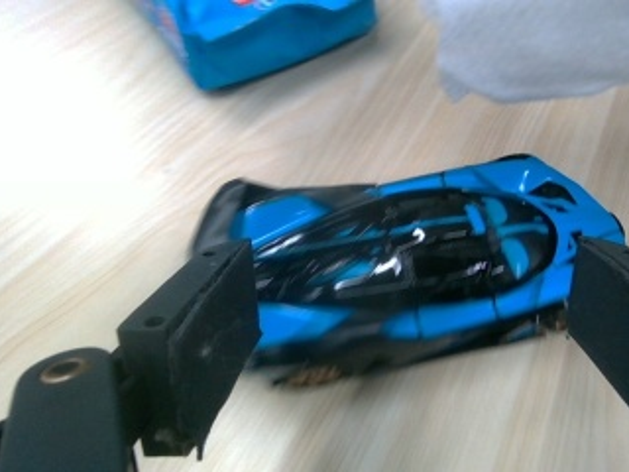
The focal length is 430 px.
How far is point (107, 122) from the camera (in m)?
0.214
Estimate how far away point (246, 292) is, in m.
0.085
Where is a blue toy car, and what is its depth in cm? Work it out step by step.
Location: (413, 270)
Opposite edges: (403, 181), (419, 360)
Size in the image = sqrt((419 - 403)^2 + (360 - 181)^2) = 180 px
Actual size: about 6.0 cm
Depth = focal length * actual size / size in the image = 430 * 6.0 / 180 = 14.3 cm
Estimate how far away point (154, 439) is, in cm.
6.2
